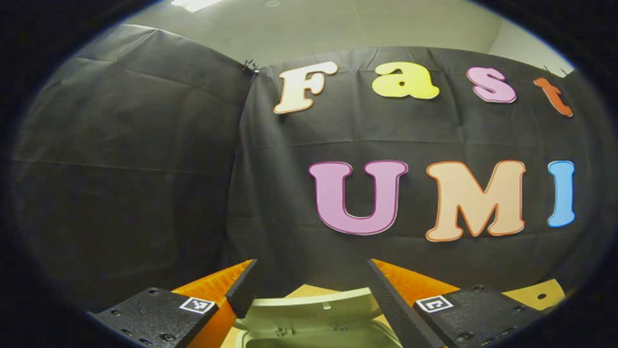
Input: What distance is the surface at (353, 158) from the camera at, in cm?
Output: I'd say 63.1 centimetres.
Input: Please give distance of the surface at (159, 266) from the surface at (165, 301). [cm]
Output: I get 59.8 centimetres.
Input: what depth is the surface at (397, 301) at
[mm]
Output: Estimated at 74 millimetres.
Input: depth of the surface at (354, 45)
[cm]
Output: Looks like 78.2 centimetres.
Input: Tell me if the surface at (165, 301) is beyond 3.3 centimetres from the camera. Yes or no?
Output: yes
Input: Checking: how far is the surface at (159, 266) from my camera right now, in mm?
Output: Roughly 437 millimetres.
